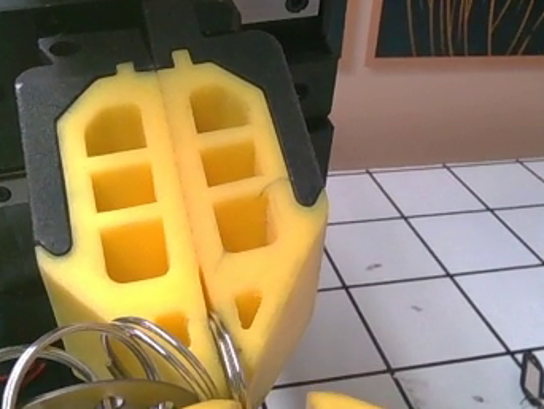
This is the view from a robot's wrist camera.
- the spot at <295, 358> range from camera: 18.6 inches
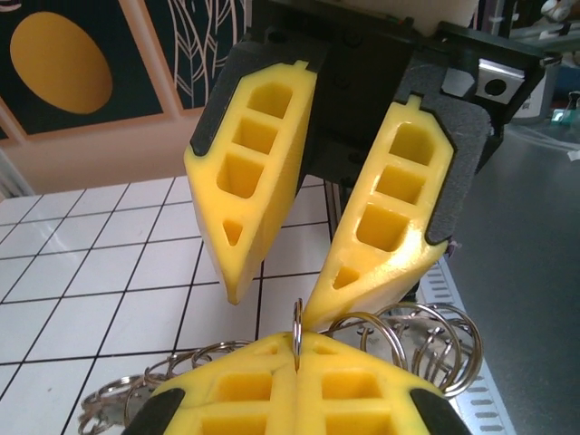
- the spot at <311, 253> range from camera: 20.0 inches
